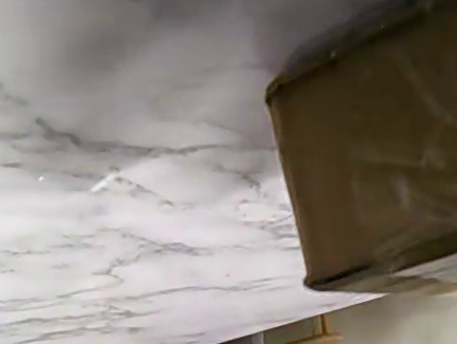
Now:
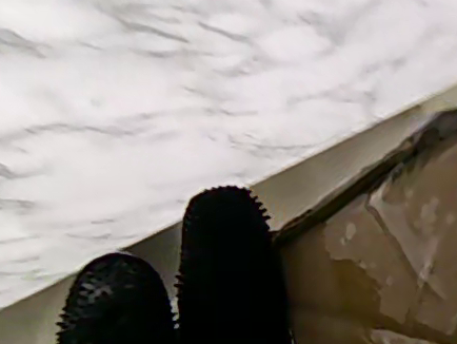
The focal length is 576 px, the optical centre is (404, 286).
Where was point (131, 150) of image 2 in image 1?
[239, 296]
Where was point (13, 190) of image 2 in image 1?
[126, 322]
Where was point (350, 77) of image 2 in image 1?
hidden
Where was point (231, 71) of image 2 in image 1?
hidden
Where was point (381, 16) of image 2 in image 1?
out of view
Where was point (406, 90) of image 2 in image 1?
out of view
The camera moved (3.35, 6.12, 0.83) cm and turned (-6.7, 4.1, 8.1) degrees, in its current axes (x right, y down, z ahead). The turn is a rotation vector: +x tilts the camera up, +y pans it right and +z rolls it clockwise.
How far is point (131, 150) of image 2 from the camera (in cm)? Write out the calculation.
Match in image 1: (239, 296)
Lens distortion: small
Corrected for the turn = (239, 296) rotated by (6.7, -4.1, -8.1) degrees = (191, 255)
Shift in y = 255 - 150 = 105 px
Pixels from centre = 255 - 286 = -31 px
Depth = (focal length * move down - pixels from centre * move ahead) / shift = (576 * 6.12 - (-31) * 0.83) / 105 = (3525.12 - (-25.73)) / 105 = 3550.85 / 105 = 33.8 cm
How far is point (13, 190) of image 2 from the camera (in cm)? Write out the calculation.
Match in image 1: (126, 322)
Lens distortion: small
Corrected for the turn = (126, 322) rotated by (6.7, -4.1, -8.1) degrees = (78, 298)
Shift in y = 298 - 190 = 108 px
Pixels from centre = 298 - 286 = 12 px
Depth = (focal length * move down - pixels from centre * move ahead) / shift = (576 * 6.12 - 12 * 0.83) / 108 = (3525.12 - 9.96) / 108 = 3515.16 / 108 = 32.5 cm
